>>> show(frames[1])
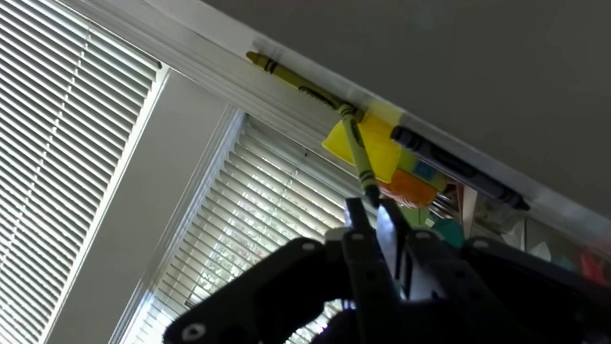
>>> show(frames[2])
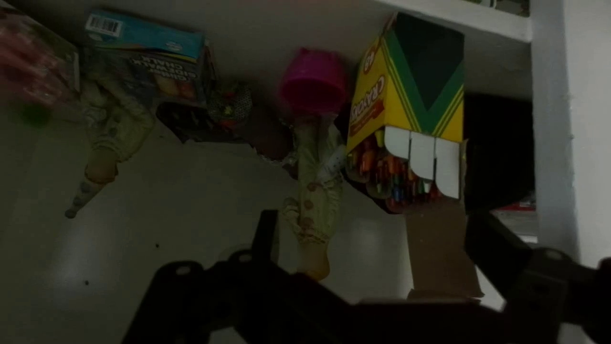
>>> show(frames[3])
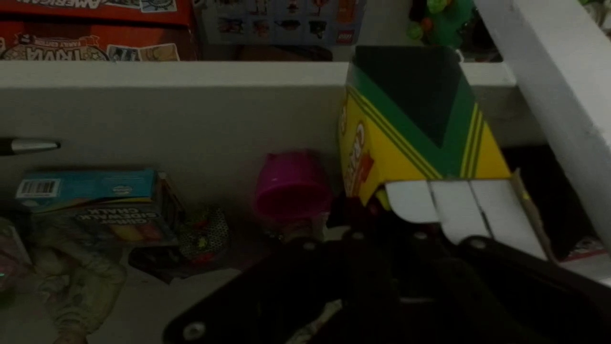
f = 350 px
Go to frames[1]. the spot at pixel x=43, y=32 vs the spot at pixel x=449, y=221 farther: the spot at pixel x=43, y=32
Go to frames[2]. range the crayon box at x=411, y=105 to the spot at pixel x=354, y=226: 0.41m
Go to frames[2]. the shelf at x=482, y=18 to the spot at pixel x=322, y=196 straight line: 0.21m
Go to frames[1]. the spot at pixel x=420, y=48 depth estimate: 0.11m
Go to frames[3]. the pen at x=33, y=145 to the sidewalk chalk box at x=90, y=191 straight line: 0.04m
